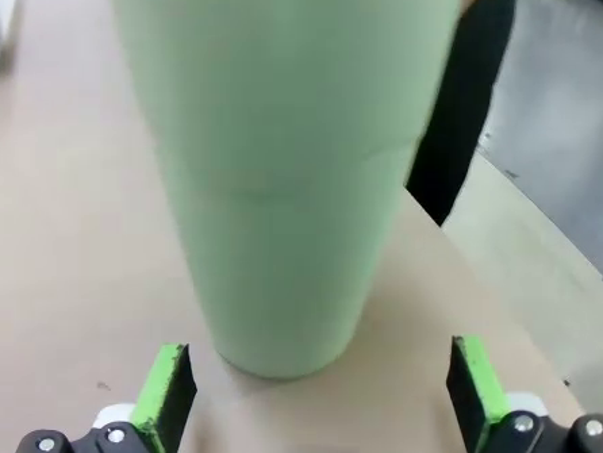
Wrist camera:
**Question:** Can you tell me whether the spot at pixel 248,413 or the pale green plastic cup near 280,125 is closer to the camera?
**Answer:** The pale green plastic cup near 280,125

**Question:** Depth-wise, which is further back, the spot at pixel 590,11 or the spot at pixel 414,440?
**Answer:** The spot at pixel 590,11

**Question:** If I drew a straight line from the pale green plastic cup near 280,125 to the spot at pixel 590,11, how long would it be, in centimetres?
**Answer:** About 434.3 cm

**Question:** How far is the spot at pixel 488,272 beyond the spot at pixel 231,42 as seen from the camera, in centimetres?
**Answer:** About 128.9 cm

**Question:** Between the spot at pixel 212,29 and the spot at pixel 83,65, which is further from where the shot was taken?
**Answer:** The spot at pixel 83,65

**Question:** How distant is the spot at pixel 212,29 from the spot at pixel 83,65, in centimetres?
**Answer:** About 34.7 cm

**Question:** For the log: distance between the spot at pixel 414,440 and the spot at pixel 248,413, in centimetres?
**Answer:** About 6.4 cm

